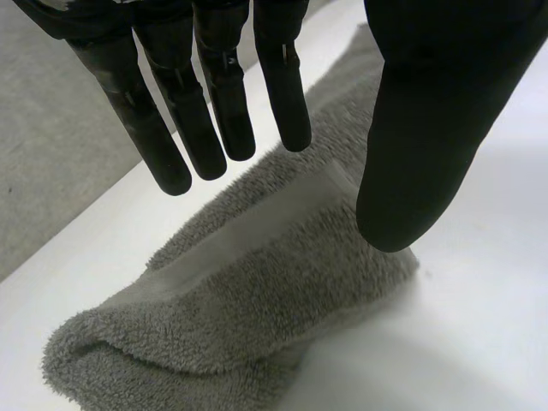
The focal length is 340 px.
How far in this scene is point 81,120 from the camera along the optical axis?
59.1 cm

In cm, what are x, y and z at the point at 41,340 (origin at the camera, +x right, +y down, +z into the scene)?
(-25.1, 14.2, 35.8)

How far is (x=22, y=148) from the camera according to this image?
1.784 feet

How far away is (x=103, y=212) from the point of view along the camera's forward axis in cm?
56.3

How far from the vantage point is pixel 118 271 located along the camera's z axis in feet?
1.316

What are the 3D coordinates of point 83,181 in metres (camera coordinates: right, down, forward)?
(-0.349, -0.050, 0.608)

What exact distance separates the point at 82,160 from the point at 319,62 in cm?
46.8

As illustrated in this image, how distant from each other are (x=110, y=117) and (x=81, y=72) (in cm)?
8.5

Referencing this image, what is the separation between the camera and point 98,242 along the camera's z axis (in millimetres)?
484

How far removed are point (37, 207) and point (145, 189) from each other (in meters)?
0.199

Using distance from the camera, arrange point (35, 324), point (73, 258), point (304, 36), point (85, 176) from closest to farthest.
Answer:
1. point (35, 324)
2. point (73, 258)
3. point (85, 176)
4. point (304, 36)

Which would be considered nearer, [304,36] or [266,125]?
[266,125]

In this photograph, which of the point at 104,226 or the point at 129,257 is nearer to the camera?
the point at 129,257

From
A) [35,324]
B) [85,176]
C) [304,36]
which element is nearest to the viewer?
[35,324]

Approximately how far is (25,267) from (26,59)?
334 mm

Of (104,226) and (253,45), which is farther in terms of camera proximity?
(253,45)

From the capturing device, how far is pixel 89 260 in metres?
0.453

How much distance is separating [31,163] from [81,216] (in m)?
0.116

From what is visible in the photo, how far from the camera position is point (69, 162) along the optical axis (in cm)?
59.0

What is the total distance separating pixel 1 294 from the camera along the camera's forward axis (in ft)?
1.681

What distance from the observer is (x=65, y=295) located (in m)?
0.409

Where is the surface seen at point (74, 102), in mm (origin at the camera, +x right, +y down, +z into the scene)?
(-349, -184, 579)

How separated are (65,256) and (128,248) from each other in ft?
0.479
